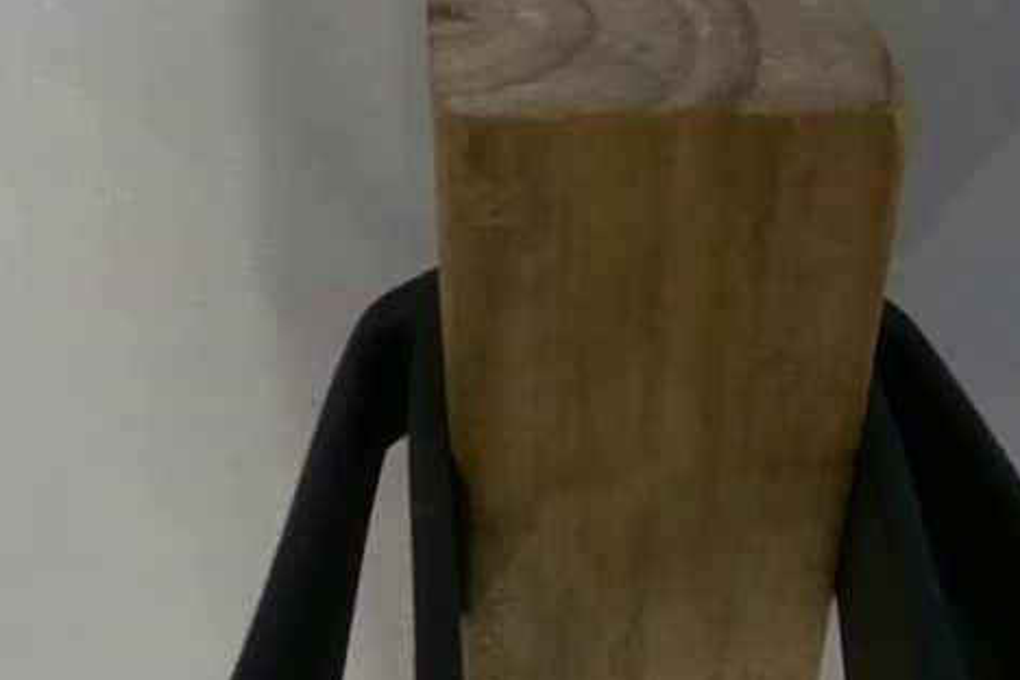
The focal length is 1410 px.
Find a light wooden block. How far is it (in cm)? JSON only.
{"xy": [652, 450], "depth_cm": 9.6}
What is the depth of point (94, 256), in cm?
13.2
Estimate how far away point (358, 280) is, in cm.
13.0
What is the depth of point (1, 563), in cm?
15.3
